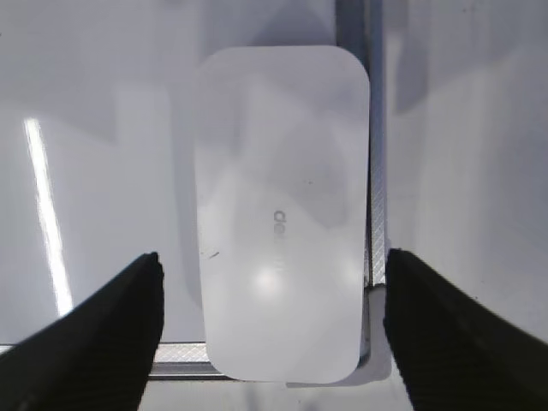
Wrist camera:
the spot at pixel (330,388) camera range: 216 mm
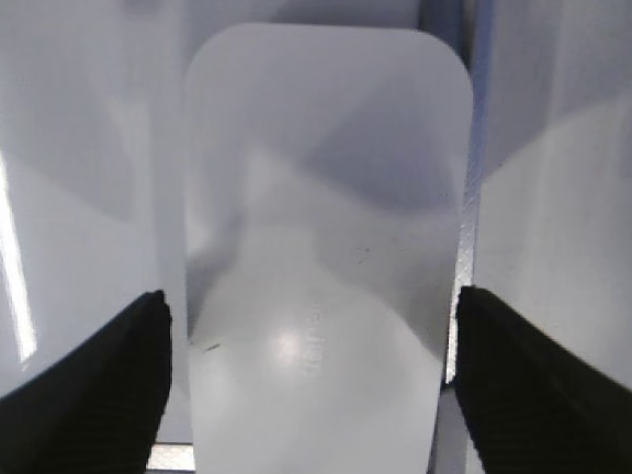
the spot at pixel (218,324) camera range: 137 mm
